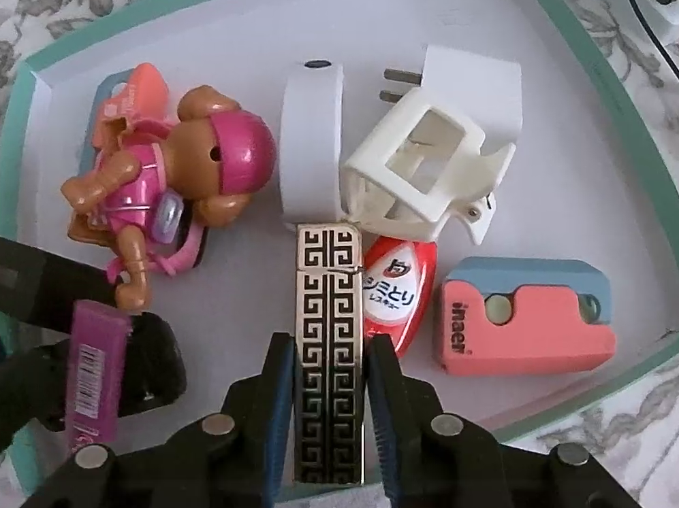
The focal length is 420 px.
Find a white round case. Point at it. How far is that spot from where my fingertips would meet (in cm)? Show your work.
Where the fingertips would meet: at (328, 350), depth ≈ 12.9 cm
White round case: at (312, 136), depth ≈ 12.9 cm
Ahead = object depth − fingertip depth = 12.9 − 12.9 = 0.0 cm
Right of the fingertips ≈ -0.5 cm
Down from the fingertips ≈ -6.8 cm
Total distance = √(ahead² + right² + down²) = √(0.0² + (-0.5)² + (-6.8)²) = 6.8 cm
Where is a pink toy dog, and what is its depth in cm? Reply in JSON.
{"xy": [174, 178], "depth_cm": 13.3}
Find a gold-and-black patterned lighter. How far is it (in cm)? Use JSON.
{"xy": [327, 342], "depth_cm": 11.6}
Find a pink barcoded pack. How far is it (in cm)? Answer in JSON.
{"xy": [97, 363], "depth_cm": 11.2}
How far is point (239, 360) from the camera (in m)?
0.155
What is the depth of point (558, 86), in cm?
18.1
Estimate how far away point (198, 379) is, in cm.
15.4
